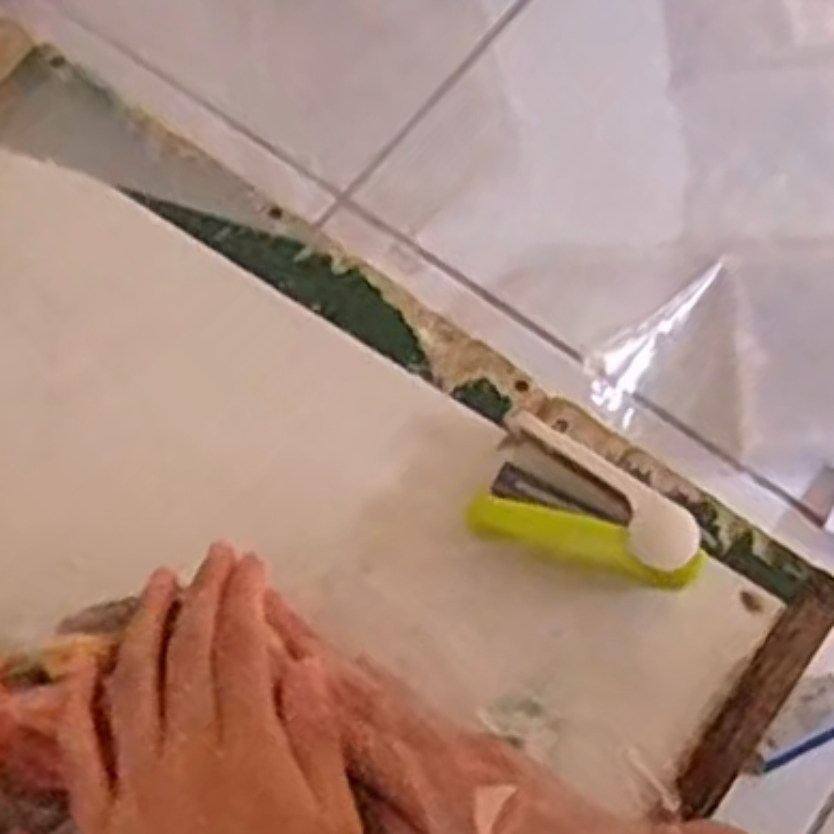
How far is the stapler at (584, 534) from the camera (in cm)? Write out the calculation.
Opposite edges: (498, 470), (699, 573)
Physical span ≈ 8.4 cm
Apparent span = √((699 - 498)² + (573 - 470)²) = 226 px
Focal length ≈ 1360 px
Depth = focal length × physical span / apparent span = 1360 × 8.4 / 226 = 50.5 cm
